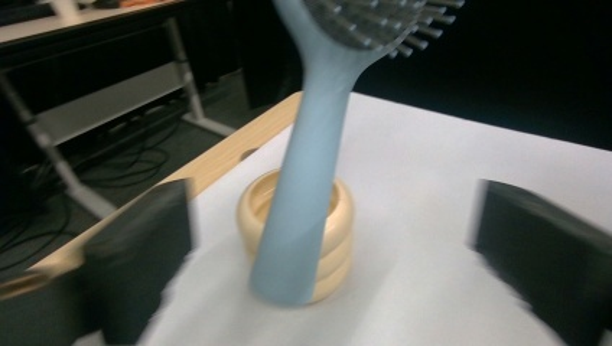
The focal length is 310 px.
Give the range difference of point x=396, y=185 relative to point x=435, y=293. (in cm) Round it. By about 12 centimeters.
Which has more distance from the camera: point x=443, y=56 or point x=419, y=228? I think point x=443, y=56.
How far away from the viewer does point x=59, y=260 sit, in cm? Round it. 37 centimeters or so.
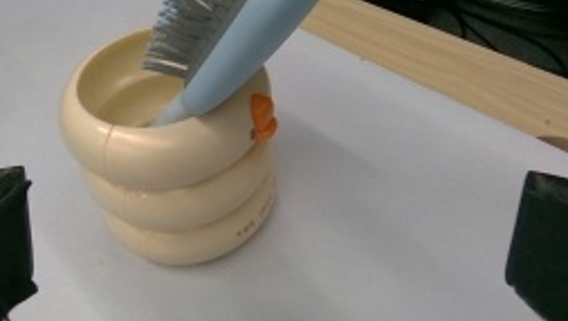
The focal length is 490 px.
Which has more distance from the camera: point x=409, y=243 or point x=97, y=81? I think point x=409, y=243.
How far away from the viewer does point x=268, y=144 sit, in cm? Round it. 24 centimeters or so.
